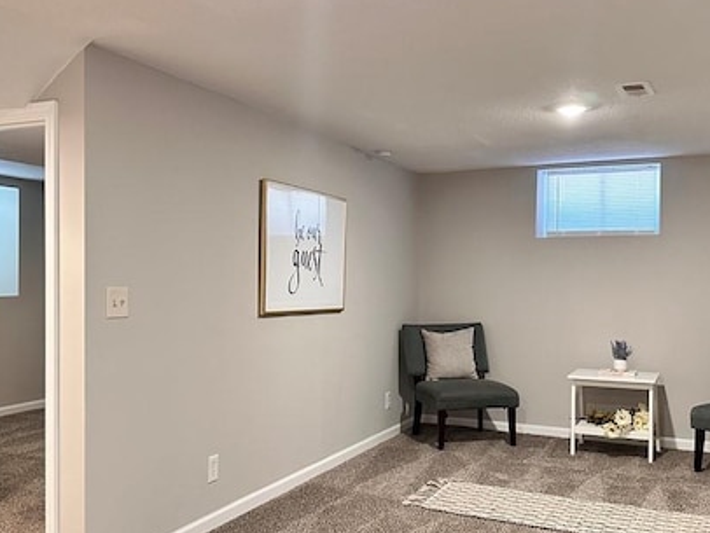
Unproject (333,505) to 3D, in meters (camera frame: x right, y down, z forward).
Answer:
(-0.12, 1.26, 4.07)

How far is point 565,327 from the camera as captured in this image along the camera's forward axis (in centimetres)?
597

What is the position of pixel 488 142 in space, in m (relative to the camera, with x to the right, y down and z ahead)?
(0.83, -0.77, 4.96)

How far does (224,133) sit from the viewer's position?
3.73m

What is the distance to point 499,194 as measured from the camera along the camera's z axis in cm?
618

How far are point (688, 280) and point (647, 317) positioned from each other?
37 centimetres

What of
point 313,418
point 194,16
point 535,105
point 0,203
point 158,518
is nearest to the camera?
point 194,16

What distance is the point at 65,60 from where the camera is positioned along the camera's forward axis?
2875mm

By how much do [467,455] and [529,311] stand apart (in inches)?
52.8

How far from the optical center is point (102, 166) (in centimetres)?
295

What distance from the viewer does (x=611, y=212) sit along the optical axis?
19.4ft

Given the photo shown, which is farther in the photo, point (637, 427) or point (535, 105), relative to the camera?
point (637, 427)

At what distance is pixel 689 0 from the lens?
248 cm

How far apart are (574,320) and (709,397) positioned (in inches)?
41.1

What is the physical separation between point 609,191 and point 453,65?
3108 millimetres

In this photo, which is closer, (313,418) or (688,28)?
(688,28)

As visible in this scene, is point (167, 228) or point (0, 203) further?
point (0, 203)

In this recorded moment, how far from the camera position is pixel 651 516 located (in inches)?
158

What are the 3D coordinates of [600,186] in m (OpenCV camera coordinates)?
(1.83, -0.60, 5.96)

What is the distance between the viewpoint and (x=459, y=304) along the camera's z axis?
6.29m

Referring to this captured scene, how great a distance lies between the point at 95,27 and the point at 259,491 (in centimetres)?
245

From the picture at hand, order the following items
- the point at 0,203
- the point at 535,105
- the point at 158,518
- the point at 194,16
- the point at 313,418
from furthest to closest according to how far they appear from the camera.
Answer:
the point at 0,203 → the point at 313,418 → the point at 535,105 → the point at 158,518 → the point at 194,16

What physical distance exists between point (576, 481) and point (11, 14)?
12.8 feet
